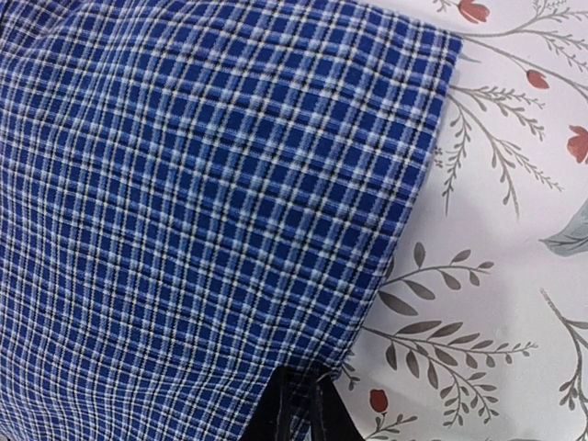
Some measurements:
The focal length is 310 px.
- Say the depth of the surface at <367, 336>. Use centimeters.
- 9 centimeters
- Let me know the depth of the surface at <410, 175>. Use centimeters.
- 8 centimeters
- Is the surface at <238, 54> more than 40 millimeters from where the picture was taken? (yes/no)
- yes
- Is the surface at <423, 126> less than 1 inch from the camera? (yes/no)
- no
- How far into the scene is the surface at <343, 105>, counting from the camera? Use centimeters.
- 8 centimeters
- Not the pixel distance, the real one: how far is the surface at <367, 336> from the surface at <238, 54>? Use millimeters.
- 95 millimeters
